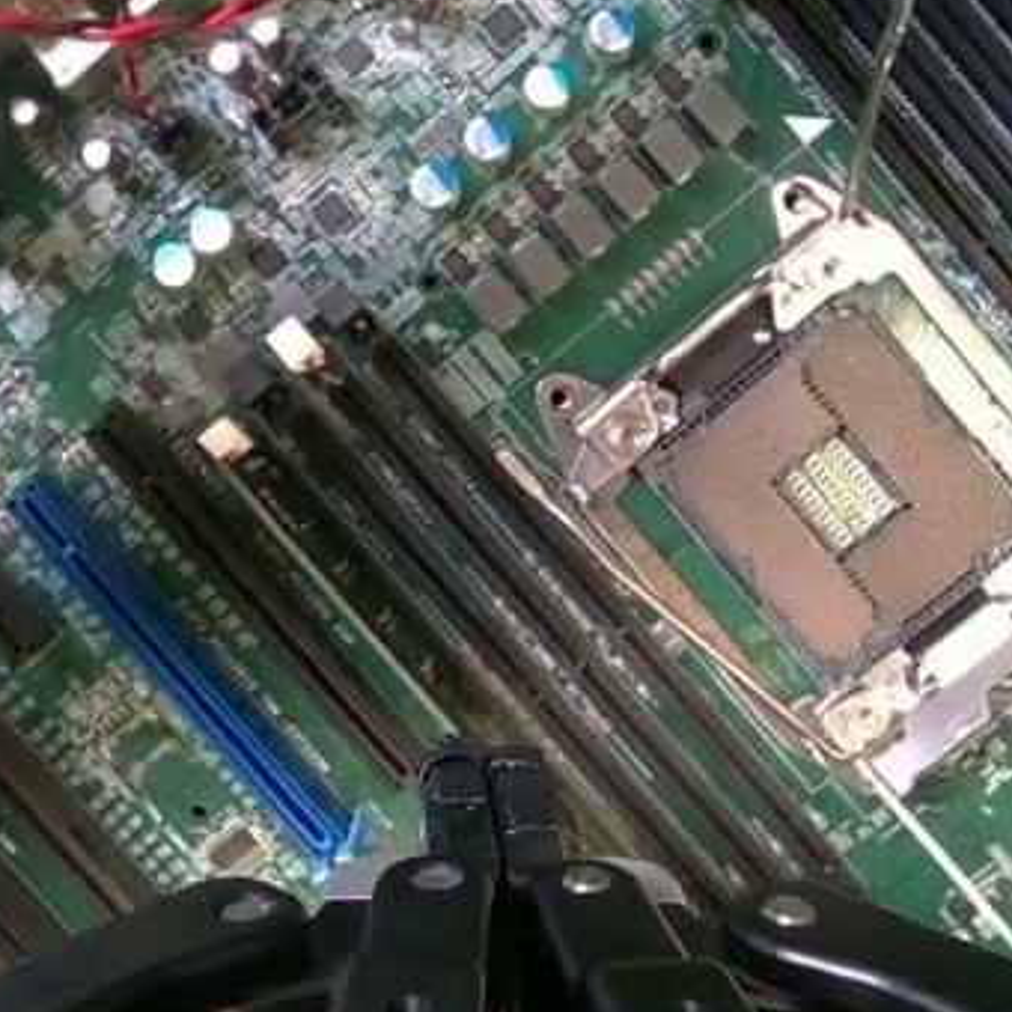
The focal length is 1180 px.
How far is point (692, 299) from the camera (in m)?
0.22
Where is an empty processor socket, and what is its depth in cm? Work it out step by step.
Pixel: (843, 489)
Endpoints: (745, 378), (947, 608)
Apparent size = √((947 − 745)² + (608 − 378)²) = 306 px
Real size ≈ 5.7 cm
Distance from the camera = focal length × real size ÷ apparent size = 1180 × 5.7 ÷ 306 = 22.0 cm
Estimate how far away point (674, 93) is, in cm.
21.2
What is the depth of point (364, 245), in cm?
21.9
